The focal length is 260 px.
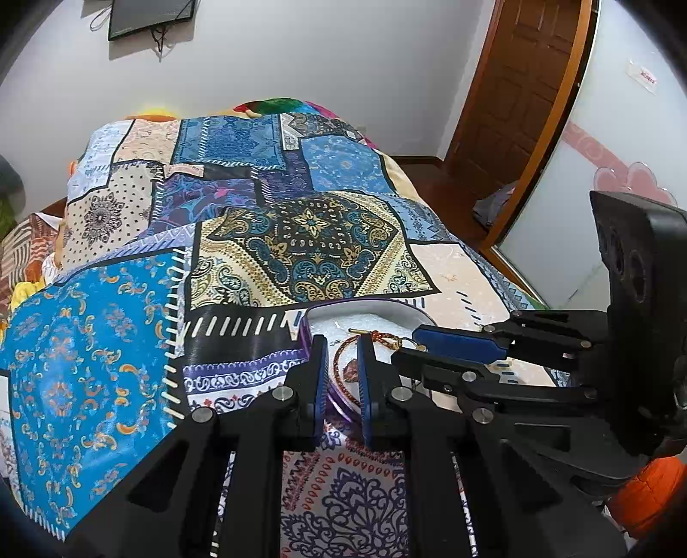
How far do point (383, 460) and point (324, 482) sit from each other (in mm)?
40

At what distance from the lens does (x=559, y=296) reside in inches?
35.27

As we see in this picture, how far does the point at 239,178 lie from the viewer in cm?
44.3

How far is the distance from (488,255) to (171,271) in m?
1.368

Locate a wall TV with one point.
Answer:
(150, 16)

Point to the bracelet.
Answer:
(343, 351)

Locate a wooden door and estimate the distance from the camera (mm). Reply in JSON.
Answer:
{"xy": [523, 86], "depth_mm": 1079}

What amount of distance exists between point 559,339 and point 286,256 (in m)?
0.213

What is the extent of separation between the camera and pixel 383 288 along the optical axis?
246 mm

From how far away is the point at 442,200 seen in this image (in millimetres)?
1653

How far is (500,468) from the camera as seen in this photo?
0.044m

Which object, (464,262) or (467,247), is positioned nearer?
(464,262)

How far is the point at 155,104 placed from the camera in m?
0.784

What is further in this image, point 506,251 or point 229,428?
point 506,251

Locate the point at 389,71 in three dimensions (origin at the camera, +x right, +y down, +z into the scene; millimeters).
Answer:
(278, -1265, 1242)

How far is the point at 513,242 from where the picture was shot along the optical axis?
3.565ft

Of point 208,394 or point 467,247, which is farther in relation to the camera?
point 467,247

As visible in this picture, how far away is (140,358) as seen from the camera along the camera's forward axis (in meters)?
0.143

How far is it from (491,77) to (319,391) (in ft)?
7.090

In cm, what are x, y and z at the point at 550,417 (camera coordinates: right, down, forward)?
(8.9, 6.0, 7.5)
